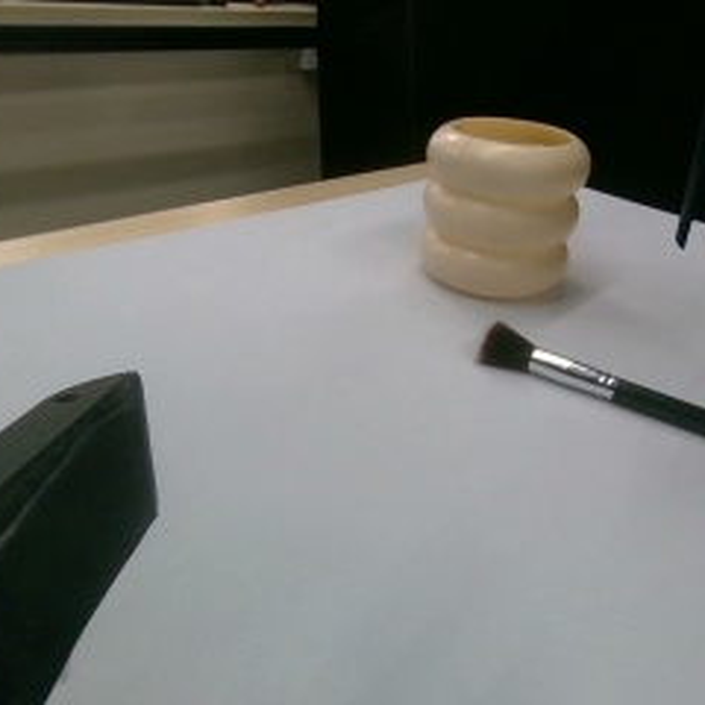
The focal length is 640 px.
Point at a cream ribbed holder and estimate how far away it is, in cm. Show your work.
Pixel: (509, 165)
Edges: (423, 203), (576, 213)
Apparent size = sqrt((576 - 423)^2 + (213 - 203)^2) = 153 px
Actual size: about 9.6 cm
Distance = focal length * actual size / apparent size = 640 * 9.6 / 153 = 40.2 cm
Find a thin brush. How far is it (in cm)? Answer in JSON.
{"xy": [509, 353], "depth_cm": 33.9}
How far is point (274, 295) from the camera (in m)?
0.401
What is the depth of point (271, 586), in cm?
21.3
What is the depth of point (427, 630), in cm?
20.3
